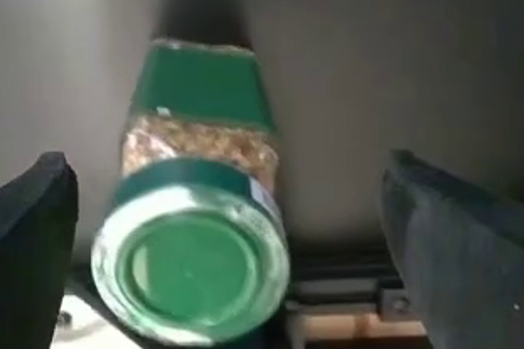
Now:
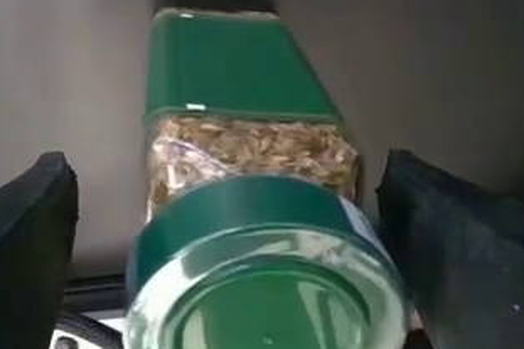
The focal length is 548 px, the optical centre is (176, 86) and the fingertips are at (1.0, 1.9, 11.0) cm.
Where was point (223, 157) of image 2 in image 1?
[176, 147]
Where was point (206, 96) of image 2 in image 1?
[172, 103]
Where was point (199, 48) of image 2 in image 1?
[178, 70]
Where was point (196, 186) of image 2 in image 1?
[152, 163]
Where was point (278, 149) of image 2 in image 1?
[218, 145]
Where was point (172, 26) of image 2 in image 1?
[160, 53]
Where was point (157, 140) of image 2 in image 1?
[131, 132]
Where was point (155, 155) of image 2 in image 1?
[128, 142]
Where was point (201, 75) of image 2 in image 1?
[173, 88]
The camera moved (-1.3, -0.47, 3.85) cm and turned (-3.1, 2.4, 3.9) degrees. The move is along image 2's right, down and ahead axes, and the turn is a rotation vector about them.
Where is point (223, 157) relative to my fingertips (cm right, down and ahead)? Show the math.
In image 1: (176, 147)
Lens distortion: small
Without the rotation = (176, 147) rotated by (3.1, -2.4, -3.9) degrees = (156, 118)
Disparity in x = 156 - 223 = -67 px
Pixels from centre = 156 - 176 = -20 px
Depth = (focal length * move right - pixels from centre * move ahead) / disparity = (548 * (-1.3) - (-20) * 3.85) / (-67) = (-712.4 - (-77)) / (-67) = -635.4 / (-67) = 9.5 cm
Right of the camera = (x - centre x) * depth / focal length = (223 - 176) * 9.5 / 548 = 0.8 cm
Down from the camera = (y - centre y) * depth / focal length = (157 - 86) * 9.5 / 548 = 1.2 cm
Offset = (right, down, depth) - fingertips = (0.8, 1.2, 9.5) - (1.0, 1.9, 11.0) = (-0.2, -0.7, -1.5) cm
If I closed now, would that point be between the fingertips? maybe
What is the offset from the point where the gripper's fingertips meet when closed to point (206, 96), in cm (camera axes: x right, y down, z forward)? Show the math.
In image 1: (172, 103)
Lens distortion: small
Without the rotation = (172, 103) rotated by (3.1, -2.4, -3.9) degrees = (149, 74)
Disparity in x = 149 - 206 = -57 px
Pixels from centre = 149 - 176 = -27 px
Depth = (focal length * move right - pixels from centre * move ahead) / disparity = (548 * (-1.3) - (-27) * 3.85) / (-57) = (-712.4 - (-103.95)) / (-57) = -608.45 / (-57) = 10.7 cm
Right of the camera = (x - centre x) * depth / focal length = (206 - 176) * 10.7 / 548 = 0.6 cm
Down from the camera = (y - centre y) * depth / focal length = (96 - 86) * 10.7 / 548 = 0.2 cm
Offset = (right, down, depth) - fingertips = (0.6, 0.2, 10.7) - (1.0, 1.9, 11.0) = (-0.4, -1.7, -0.3) cm
If I closed now, would that point be between the fingertips? maybe
